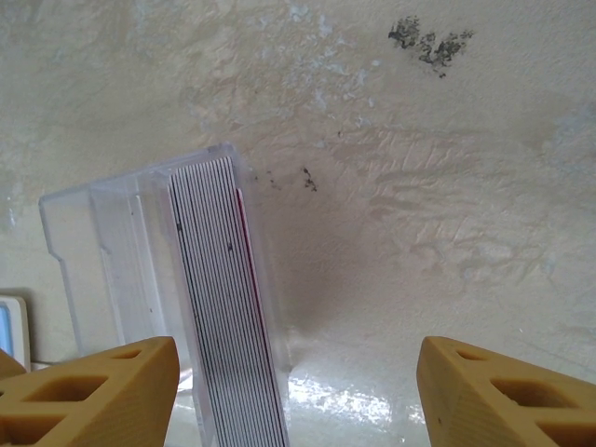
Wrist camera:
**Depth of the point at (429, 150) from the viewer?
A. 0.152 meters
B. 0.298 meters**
A

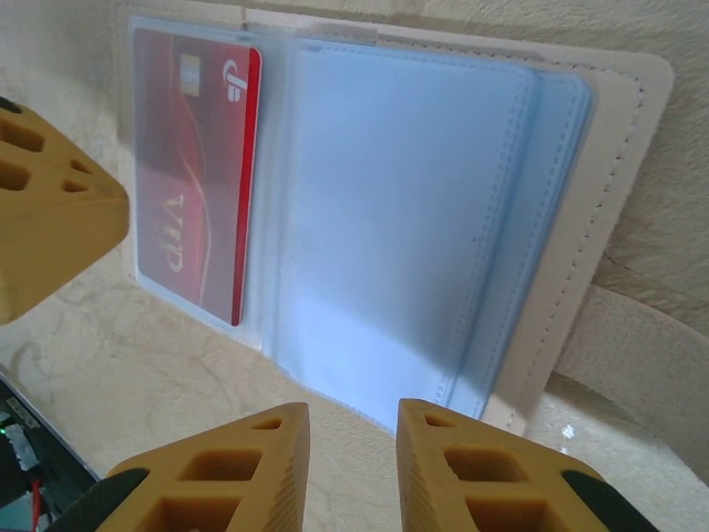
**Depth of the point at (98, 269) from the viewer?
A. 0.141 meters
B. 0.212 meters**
B

